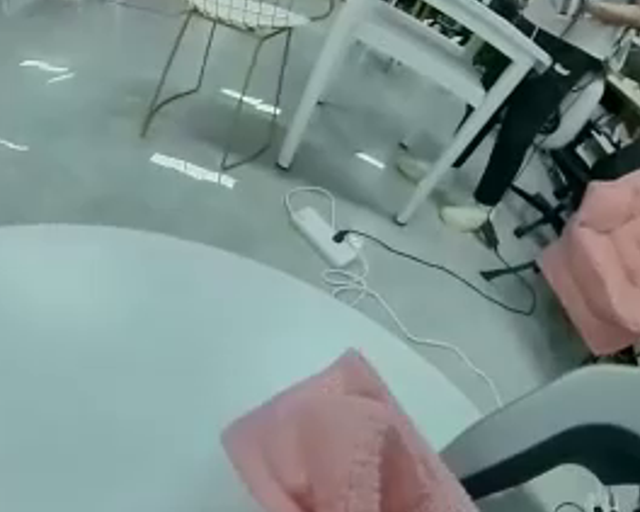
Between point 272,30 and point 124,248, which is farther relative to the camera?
point 272,30

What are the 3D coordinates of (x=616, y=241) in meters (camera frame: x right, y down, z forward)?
(1.228, -0.134, 1.305)

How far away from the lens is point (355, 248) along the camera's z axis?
1.24 m

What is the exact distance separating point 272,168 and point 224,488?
1.35m

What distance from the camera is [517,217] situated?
2037 mm

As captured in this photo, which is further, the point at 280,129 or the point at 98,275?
the point at 280,129

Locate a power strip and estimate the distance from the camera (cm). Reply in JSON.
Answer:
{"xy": [313, 219], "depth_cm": 125.3}

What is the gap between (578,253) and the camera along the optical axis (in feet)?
3.83

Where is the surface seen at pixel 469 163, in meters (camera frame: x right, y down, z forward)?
(0.887, -0.591, 2.194)

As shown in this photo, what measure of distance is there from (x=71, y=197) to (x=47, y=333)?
1.08m

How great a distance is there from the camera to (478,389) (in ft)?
3.60

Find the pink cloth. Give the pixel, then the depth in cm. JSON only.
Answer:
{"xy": [345, 471], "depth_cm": 7.9}

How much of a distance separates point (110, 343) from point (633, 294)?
1.66 meters

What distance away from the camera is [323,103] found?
192.9 cm

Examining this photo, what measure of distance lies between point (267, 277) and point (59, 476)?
134 mm

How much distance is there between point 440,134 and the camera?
2325mm

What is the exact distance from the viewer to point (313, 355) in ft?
0.58

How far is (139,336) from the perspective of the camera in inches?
5.85

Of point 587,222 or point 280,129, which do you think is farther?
point 280,129
